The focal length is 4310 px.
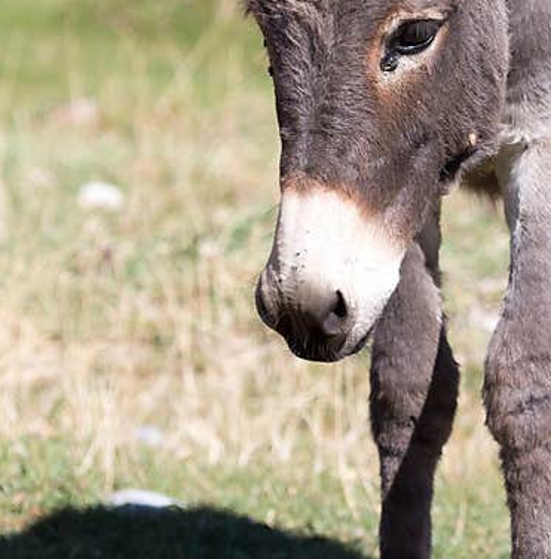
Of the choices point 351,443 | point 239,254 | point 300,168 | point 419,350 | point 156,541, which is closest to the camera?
point 300,168

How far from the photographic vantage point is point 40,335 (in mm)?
19351

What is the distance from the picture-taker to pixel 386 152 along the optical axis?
376 inches

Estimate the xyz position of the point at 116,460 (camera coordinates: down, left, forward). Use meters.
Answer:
(0.69, 0.60, 16.37)

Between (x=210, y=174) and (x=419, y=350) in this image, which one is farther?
(x=210, y=174)

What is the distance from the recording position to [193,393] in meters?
18.6

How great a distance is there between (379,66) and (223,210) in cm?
1322

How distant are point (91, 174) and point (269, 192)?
978mm

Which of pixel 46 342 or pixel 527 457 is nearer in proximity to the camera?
pixel 527 457

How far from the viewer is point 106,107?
27802 millimetres

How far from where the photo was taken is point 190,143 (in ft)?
83.4

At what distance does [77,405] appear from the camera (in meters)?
17.6

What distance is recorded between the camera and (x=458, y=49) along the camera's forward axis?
387 inches

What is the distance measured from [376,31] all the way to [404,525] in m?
2.75

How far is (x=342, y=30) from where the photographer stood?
946 centimetres

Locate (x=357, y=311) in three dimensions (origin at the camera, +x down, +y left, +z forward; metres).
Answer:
(0.07, -0.18, 9.24)

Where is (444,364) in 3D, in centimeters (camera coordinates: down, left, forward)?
(24, -47, 1193)

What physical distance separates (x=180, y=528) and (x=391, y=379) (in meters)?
3.13

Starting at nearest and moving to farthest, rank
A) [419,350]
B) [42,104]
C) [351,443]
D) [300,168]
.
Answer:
[300,168]
[419,350]
[351,443]
[42,104]

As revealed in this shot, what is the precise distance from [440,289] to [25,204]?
10.8 metres

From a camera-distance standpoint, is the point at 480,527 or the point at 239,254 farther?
the point at 239,254

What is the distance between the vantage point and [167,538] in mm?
14514

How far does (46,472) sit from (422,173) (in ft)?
19.7
